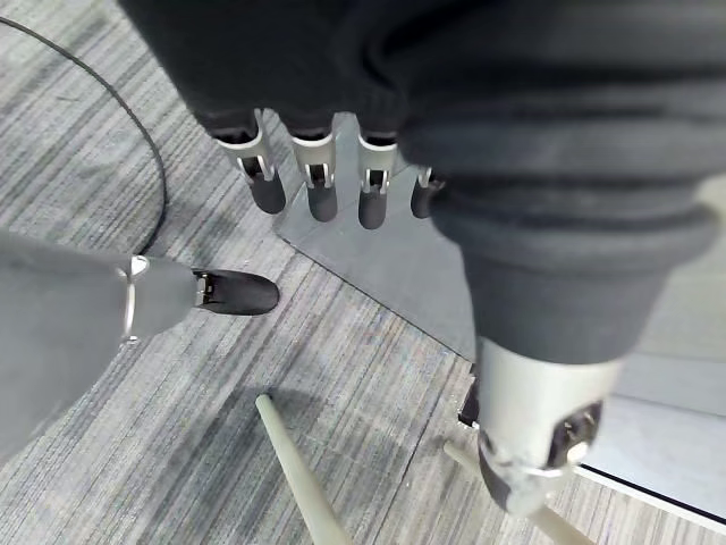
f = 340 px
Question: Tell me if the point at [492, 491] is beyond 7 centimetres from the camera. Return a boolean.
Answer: true

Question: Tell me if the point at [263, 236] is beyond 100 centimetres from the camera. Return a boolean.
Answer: false

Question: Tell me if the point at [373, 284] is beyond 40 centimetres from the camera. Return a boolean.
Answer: true

